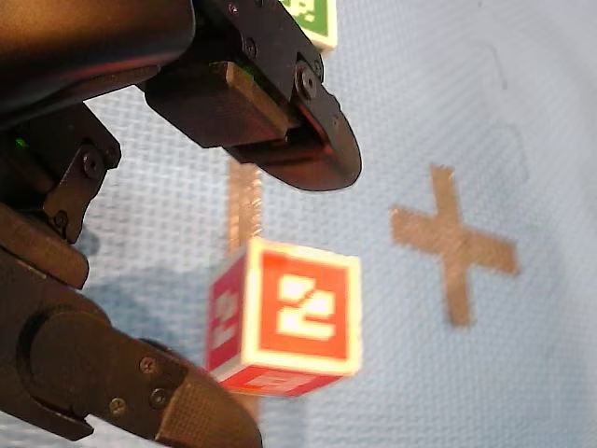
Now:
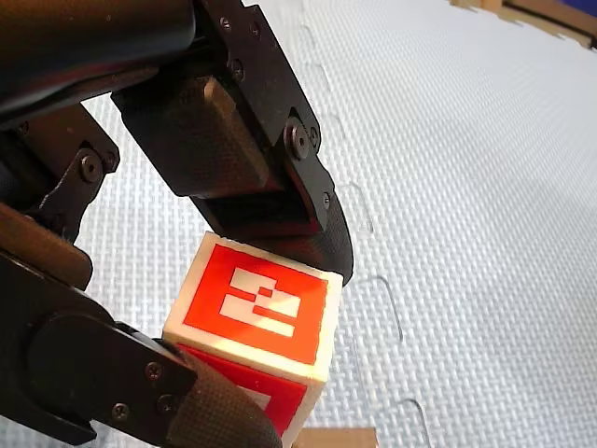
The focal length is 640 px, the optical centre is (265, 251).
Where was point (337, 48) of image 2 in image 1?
out of view
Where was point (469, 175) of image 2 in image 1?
[559, 87]
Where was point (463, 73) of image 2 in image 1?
out of view
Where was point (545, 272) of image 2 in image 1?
out of view
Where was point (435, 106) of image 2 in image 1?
[534, 19]
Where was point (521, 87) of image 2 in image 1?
out of view
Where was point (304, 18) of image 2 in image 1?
out of view
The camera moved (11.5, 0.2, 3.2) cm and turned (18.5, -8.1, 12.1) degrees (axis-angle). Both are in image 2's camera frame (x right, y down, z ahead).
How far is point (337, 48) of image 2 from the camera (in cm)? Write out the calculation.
Same point in image 1: out of view, so can't triangulate
Depth ~ 37.3 cm
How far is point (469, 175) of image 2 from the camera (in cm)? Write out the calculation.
Same point in image 1: (559, 87)
Lens distortion: too large to triangulate
Depth ~ 30.1 cm
